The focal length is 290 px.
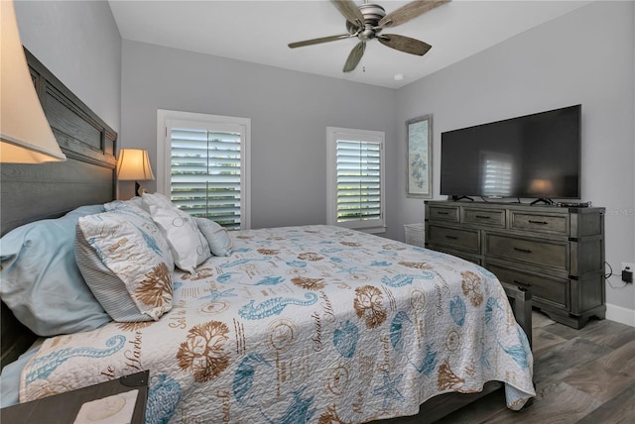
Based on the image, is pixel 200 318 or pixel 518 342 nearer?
pixel 200 318

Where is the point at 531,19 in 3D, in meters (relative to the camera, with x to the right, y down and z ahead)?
(2.06, -1.86, 2.84)

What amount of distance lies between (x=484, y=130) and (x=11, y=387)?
152 inches

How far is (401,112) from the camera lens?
4.64m

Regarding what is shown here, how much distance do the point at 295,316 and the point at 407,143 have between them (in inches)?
159

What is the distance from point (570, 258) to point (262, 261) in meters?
2.47

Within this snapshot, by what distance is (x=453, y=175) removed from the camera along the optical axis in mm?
3600

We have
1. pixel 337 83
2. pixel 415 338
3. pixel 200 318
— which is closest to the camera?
pixel 200 318

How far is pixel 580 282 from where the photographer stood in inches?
93.7

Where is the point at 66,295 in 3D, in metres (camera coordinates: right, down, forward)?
(-0.76, 0.26, 0.90)

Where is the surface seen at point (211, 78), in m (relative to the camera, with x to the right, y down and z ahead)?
(-1.24, -1.57, 3.47)

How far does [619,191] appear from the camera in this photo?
2.46 m

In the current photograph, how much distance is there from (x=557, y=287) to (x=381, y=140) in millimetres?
2891

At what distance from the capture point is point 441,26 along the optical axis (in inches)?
114

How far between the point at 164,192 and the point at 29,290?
2.63 meters

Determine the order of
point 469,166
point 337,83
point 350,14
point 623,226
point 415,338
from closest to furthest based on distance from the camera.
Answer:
point 415,338 < point 350,14 < point 623,226 < point 469,166 < point 337,83

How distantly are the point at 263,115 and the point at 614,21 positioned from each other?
3436mm

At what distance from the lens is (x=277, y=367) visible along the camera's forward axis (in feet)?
3.32

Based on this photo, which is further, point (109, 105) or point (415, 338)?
point (109, 105)

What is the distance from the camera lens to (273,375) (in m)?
1.00

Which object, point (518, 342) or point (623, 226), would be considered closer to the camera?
point (518, 342)

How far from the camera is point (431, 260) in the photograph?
1.69 meters

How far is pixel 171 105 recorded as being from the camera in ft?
10.8
